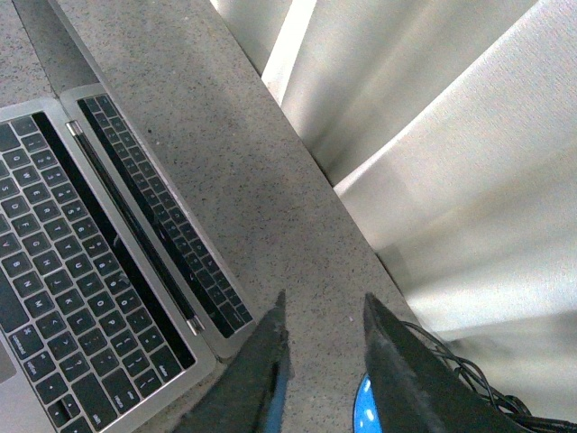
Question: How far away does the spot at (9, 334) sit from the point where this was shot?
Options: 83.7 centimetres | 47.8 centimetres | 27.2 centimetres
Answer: 27.2 centimetres

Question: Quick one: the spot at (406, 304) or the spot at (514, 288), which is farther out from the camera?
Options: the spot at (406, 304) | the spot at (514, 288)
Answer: the spot at (406, 304)

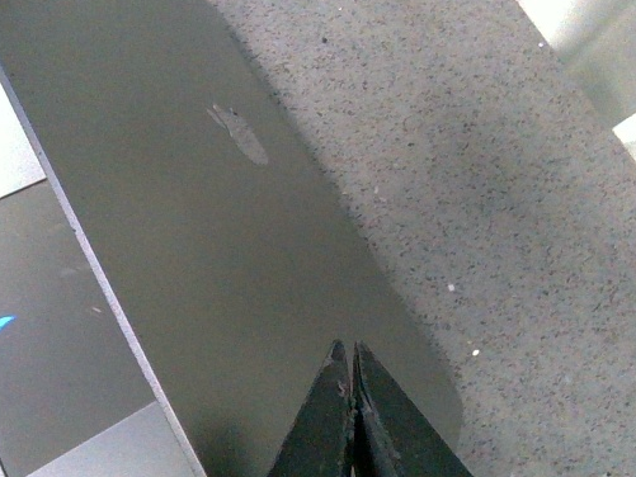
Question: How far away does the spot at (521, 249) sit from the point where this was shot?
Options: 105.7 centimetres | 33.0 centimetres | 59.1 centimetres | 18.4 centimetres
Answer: 33.0 centimetres

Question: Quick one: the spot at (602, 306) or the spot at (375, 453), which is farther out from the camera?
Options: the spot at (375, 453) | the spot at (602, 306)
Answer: the spot at (602, 306)

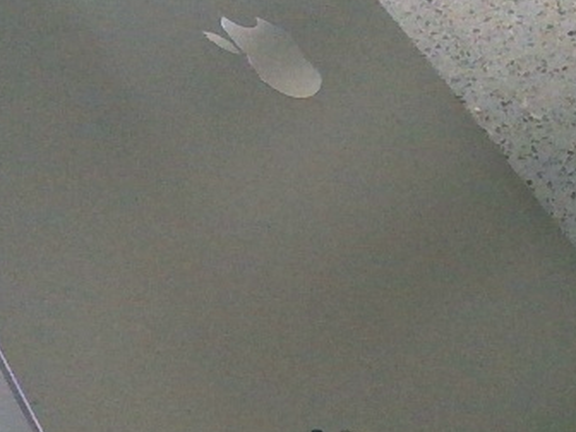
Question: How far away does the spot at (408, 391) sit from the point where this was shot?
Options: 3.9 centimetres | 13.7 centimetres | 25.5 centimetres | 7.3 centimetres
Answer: 13.7 centimetres

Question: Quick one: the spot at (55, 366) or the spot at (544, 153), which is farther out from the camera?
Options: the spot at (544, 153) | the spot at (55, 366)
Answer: the spot at (544, 153)

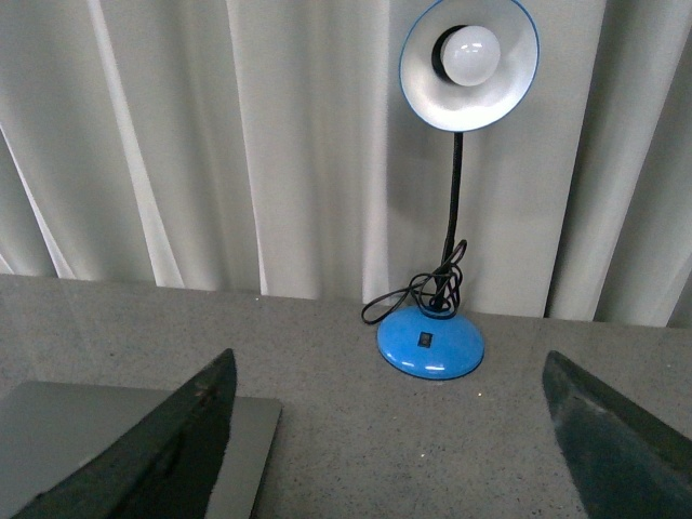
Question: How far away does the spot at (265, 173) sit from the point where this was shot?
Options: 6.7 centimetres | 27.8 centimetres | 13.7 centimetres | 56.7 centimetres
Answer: 56.7 centimetres

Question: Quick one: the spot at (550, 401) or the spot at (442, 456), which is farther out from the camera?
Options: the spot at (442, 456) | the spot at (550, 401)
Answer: the spot at (442, 456)

